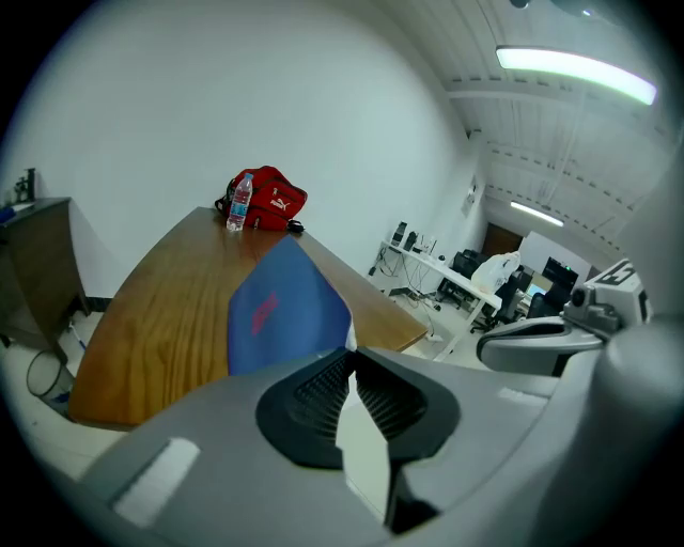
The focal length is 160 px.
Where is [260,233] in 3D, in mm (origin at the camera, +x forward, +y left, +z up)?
(598, 344, 157)

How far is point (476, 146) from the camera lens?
5.392 feet

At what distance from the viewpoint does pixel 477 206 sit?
2.474 meters

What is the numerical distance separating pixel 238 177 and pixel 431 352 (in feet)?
7.033

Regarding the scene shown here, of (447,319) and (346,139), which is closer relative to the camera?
(346,139)

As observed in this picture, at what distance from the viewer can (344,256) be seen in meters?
1.442

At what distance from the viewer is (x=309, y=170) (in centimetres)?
89.9

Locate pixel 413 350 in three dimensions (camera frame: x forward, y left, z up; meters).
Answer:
(1.479, -0.687, -0.804)

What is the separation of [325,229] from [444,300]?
2987mm

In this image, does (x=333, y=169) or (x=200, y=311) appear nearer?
(x=200, y=311)

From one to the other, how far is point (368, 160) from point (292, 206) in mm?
761

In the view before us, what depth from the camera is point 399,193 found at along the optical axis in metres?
1.439

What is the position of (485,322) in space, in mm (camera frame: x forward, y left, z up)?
(2493, -2738, -977)

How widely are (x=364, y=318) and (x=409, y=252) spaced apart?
130.8 cm

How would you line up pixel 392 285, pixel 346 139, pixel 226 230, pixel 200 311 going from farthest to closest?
pixel 392 285 > pixel 346 139 > pixel 226 230 > pixel 200 311

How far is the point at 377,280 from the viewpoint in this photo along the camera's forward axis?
1803mm

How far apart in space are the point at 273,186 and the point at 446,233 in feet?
7.546

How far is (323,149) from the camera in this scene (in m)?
0.871

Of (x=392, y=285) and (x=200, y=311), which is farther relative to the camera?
(x=392, y=285)

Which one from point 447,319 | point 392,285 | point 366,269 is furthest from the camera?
point 447,319

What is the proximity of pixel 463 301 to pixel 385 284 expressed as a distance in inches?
109.86

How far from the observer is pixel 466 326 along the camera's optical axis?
3.967ft

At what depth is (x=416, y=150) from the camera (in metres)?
1.272
